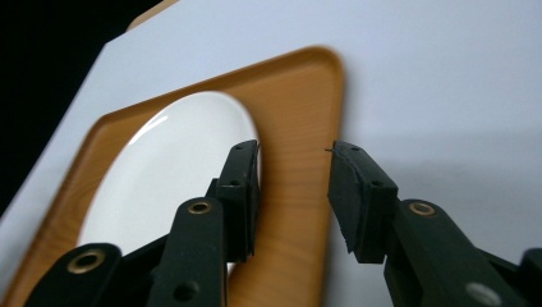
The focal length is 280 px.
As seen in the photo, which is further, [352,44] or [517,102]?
[352,44]

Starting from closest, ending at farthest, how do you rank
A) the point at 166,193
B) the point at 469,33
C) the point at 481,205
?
the point at 481,205
the point at 469,33
the point at 166,193

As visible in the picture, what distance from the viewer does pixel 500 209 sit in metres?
0.115

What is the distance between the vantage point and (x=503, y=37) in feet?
0.474

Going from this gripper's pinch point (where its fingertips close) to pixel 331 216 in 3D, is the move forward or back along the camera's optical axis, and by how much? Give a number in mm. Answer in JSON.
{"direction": "forward", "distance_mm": 40}

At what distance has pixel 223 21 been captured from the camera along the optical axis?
34.2cm

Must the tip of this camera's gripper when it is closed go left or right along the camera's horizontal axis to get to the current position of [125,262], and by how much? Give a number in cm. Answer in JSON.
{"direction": "left", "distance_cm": 4.1}

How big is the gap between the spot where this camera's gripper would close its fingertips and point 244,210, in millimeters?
40

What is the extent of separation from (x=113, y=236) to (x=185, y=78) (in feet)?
0.610

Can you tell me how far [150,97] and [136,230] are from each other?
0.630ft

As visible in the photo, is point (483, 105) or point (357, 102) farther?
point (357, 102)

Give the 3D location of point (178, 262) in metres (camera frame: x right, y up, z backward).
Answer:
(-0.018, -0.021, -0.054)

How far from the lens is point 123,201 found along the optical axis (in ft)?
0.874

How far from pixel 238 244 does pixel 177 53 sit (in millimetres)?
358

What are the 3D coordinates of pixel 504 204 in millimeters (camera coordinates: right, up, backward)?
(97, -21, -115)

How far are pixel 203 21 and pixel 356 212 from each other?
0.371 m

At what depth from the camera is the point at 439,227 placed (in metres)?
0.063

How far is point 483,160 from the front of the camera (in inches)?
4.92

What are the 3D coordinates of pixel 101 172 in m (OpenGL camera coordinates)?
(-0.206, -0.023, -0.337)

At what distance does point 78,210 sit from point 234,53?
0.848ft

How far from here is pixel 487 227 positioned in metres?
0.114

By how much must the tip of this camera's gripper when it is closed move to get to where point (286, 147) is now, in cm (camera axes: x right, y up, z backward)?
(0.2, 1.0, -7.8)

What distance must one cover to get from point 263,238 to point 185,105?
0.157 metres

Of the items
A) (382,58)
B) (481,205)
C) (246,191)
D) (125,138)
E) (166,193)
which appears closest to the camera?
(246,191)

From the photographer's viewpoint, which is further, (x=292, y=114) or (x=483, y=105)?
(x=292, y=114)

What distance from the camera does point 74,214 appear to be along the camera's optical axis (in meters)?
0.327

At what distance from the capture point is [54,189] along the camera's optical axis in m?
0.411
